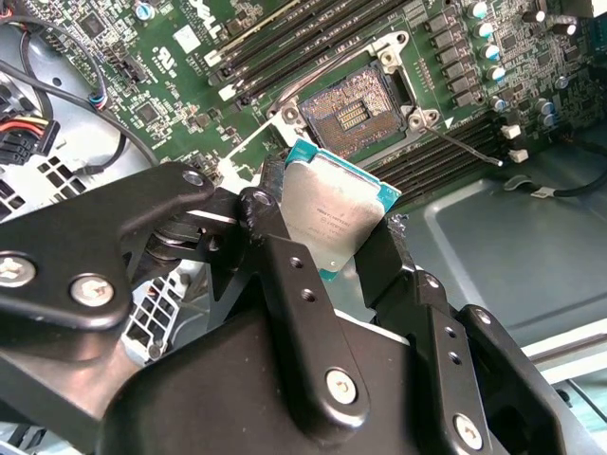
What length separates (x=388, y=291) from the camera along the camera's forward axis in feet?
0.405

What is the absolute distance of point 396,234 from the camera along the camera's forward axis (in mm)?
140

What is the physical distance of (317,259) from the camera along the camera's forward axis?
157mm

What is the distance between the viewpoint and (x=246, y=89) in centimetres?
24.2

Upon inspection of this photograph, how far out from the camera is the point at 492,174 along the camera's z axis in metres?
0.279

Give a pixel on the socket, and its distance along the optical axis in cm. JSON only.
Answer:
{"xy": [349, 117], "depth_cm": 25.5}

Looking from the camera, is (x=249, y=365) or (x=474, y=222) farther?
(x=474, y=222)

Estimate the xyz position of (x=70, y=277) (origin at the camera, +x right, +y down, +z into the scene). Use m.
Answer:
(-0.038, 0.009, 0.062)

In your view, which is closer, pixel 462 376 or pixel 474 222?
pixel 462 376

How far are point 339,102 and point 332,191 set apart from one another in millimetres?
127

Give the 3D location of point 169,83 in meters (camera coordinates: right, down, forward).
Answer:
(-0.088, -0.094, 0.247)

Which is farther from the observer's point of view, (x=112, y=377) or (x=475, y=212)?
(x=475, y=212)

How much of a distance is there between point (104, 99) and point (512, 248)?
26.9cm

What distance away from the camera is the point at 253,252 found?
0.314 ft

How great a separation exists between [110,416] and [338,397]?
1.35 inches

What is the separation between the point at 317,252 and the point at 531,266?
0.440 ft

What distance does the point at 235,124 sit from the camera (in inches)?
10.30

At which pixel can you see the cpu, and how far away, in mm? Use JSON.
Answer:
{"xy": [333, 214], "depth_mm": 149}

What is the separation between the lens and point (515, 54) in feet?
0.773
